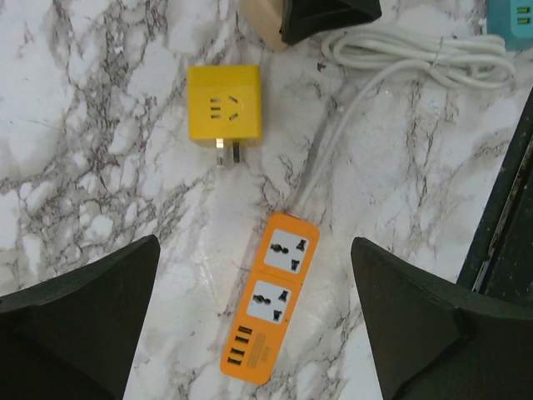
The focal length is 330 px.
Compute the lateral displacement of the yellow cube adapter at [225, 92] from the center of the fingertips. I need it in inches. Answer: left by 1.1
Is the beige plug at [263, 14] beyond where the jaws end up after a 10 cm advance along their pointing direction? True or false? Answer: true
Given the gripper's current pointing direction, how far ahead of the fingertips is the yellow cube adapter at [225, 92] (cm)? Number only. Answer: 15.4
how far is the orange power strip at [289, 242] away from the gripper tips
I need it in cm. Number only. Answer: 15.1
